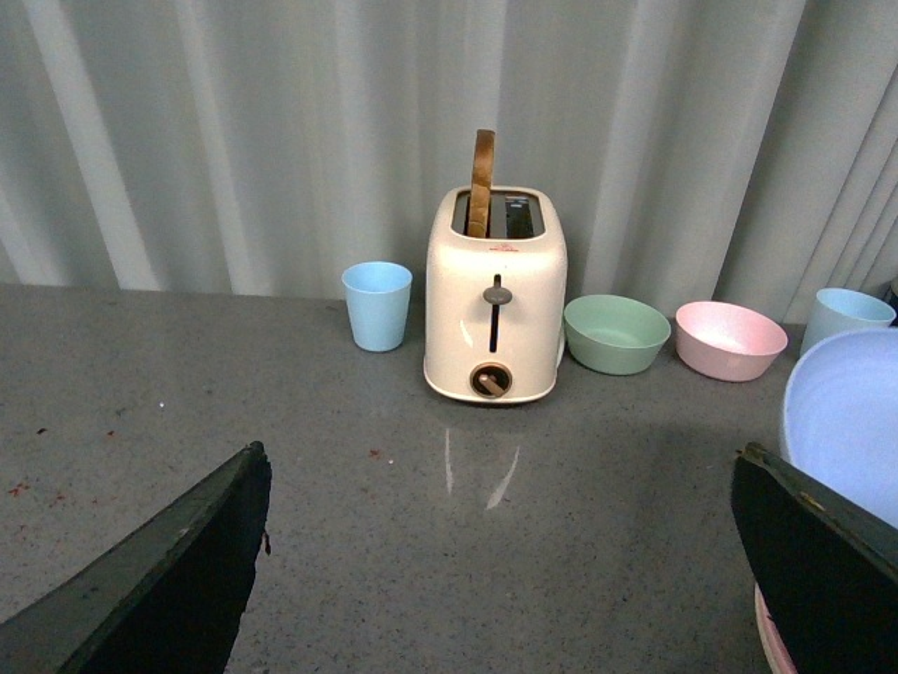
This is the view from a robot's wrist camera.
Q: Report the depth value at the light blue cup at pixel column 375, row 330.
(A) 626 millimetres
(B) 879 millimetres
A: A
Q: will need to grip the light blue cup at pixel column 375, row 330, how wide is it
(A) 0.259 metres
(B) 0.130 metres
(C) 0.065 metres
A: C
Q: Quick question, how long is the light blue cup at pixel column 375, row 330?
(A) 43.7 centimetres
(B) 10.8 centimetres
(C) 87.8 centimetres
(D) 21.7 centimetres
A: B
